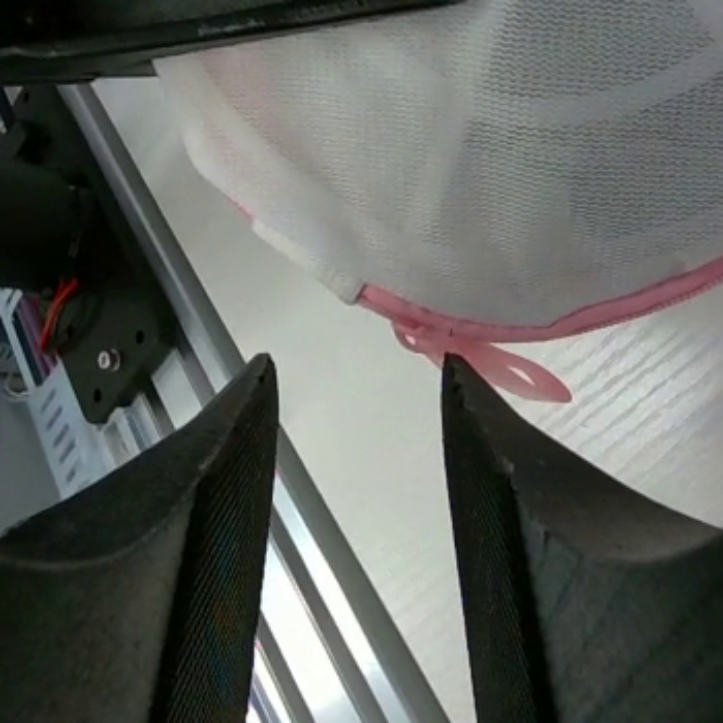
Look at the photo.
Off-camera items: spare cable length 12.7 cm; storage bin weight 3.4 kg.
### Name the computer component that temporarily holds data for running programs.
RAM (random-access memory)

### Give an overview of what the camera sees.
Two dark gripper fingers point towards a white mesh item with pink trim, which rests on a pale surface. A metal rail runs diagonally along the left, with black hardware and some coloured wires beyond it.

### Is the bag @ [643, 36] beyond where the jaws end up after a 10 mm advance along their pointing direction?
Yes.

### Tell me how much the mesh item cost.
I can't tell what the mesh item cost from a photo.

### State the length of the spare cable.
The spare cable is 12.7 cm long.

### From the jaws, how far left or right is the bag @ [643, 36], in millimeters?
Right 44 mm.

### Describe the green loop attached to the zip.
The loop on the zip is pink, not green.

